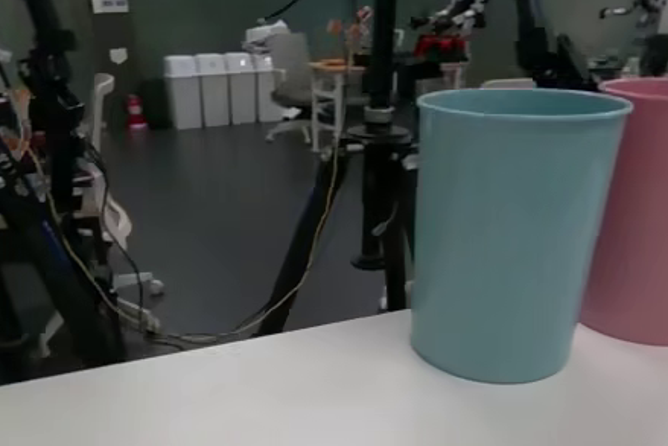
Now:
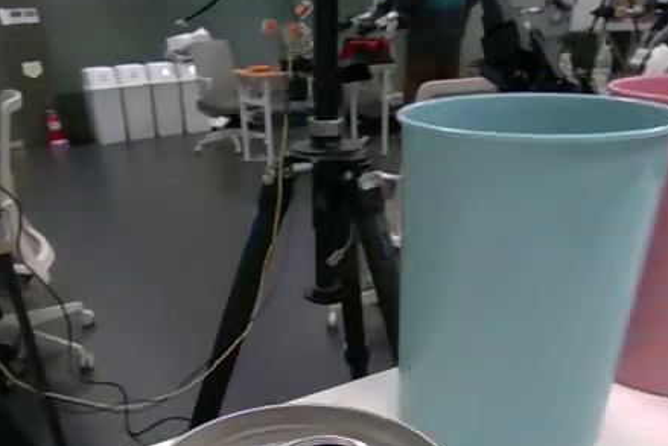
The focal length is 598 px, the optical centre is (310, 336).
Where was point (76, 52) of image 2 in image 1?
[162, 41]
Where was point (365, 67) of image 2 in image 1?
[437, 65]
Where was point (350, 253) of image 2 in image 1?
[394, 229]
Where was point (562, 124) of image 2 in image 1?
[553, 114]
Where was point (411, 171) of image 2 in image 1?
[424, 144]
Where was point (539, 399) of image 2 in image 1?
[510, 321]
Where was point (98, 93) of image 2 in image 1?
[177, 80]
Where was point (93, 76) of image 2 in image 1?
[174, 64]
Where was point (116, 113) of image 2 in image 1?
[194, 100]
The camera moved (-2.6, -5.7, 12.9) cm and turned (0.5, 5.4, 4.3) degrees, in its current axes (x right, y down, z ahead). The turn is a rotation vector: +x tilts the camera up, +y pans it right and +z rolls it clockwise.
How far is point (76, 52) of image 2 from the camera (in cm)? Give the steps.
In image 1: (162, 41)
Lens distortion: small
Corrected for the turn = (162, 41) rotated by (-0.5, -5.4, -4.3) degrees = (79, 53)
Shift in x = 79 − 76 = 3 px, too small to triangulate
Depth ≈ 579.3 cm
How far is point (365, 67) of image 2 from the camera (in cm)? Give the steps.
In image 1: (437, 65)
Lens distortion: small
Corrected for the turn = (437, 65) rotated by (-0.5, -5.4, -4.3) degrees = (359, 68)
Shift in x = 359 − 365 = -6 px, too small to triangulate
Depth ≈ 432.0 cm
